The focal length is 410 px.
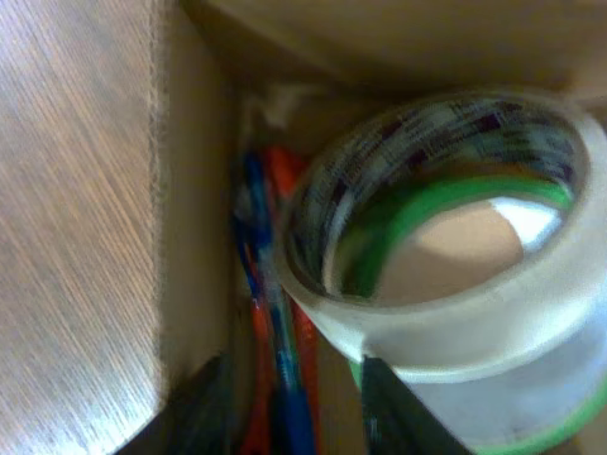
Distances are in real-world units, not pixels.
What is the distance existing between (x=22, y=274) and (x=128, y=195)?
56 millimetres

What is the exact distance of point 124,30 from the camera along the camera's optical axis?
0.15 m

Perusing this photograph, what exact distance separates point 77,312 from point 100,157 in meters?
0.07

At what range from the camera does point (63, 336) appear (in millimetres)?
171

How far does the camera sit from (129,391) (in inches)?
6.92

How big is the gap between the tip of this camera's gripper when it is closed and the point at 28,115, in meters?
0.14

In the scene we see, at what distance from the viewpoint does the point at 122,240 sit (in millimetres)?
165

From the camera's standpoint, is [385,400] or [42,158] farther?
[42,158]

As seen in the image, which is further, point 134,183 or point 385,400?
point 134,183

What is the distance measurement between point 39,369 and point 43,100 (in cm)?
11.2

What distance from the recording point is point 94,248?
0.17 m

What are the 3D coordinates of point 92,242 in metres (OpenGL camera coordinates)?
(-0.086, -0.006, -0.165)

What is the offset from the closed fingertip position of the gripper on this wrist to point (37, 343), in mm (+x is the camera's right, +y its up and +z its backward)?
(-111, -14, -76)

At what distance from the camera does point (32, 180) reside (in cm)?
16.0

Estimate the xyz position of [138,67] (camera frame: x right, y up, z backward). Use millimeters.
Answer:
(-63, 61, -155)

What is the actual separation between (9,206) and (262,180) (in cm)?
10.4

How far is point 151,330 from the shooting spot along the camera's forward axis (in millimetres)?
172

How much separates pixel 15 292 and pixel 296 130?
0.13m

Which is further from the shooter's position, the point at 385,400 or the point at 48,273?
the point at 48,273

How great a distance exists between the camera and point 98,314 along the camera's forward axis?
0.17 meters

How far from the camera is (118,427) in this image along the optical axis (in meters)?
0.18

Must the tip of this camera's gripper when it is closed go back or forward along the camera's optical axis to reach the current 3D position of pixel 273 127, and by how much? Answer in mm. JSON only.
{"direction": "forward", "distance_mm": 57}

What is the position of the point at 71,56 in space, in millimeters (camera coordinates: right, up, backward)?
(-88, 65, -153)

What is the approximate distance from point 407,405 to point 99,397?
0.514 feet
